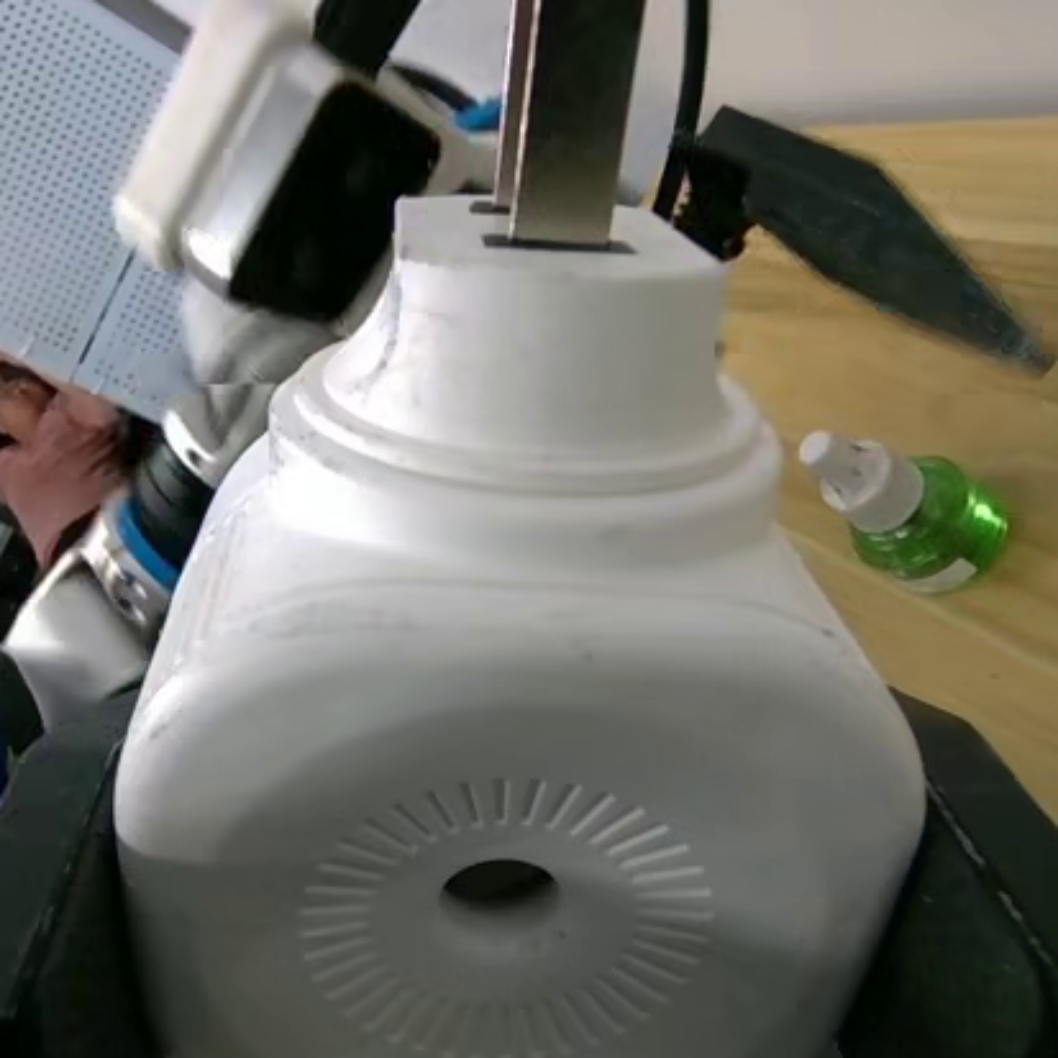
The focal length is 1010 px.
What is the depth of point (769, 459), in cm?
7.0
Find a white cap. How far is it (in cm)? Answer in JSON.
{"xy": [874, 485], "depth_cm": 33.2}
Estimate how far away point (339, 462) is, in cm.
6.7
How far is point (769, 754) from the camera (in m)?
0.064
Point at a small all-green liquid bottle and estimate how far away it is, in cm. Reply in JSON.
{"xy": [931, 523], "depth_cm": 33.8}
